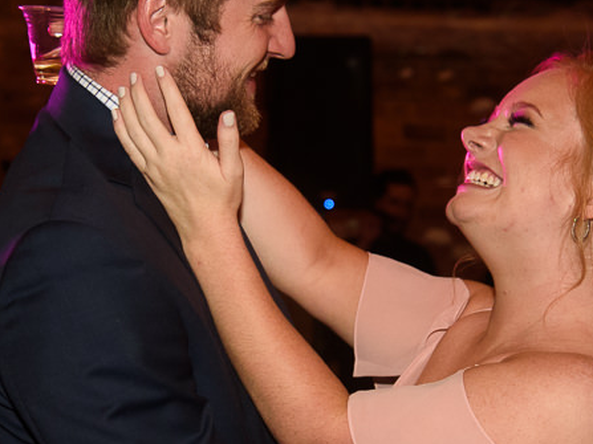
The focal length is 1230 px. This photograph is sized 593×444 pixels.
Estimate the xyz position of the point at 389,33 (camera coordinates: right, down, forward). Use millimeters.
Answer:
(433, -883, 5863)

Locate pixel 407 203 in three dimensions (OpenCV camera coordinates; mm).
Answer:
(505, -83, 5652)

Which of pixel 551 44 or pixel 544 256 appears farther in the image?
pixel 551 44

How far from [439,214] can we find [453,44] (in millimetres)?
807

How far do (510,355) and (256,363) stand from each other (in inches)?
15.1

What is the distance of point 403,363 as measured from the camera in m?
2.08

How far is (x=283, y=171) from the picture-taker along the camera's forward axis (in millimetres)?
5482

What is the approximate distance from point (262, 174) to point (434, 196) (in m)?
3.85

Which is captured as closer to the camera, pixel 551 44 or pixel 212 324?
pixel 212 324

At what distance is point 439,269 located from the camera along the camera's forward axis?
5864 mm

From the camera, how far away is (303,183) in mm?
5536

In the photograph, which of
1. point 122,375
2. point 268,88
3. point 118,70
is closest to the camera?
point 122,375

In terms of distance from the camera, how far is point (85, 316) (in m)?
1.33

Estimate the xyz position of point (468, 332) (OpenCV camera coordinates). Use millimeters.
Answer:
(274, 176, 1974)

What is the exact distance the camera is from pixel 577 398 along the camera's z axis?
154 centimetres

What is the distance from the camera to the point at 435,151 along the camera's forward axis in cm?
589

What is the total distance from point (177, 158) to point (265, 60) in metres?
0.27

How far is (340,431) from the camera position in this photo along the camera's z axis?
153cm

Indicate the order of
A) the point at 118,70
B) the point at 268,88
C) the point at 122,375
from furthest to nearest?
the point at 268,88
the point at 118,70
the point at 122,375

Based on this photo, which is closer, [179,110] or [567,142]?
[179,110]

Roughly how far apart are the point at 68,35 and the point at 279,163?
153 inches

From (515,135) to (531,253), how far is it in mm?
175

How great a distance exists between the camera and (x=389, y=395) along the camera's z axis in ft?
5.11
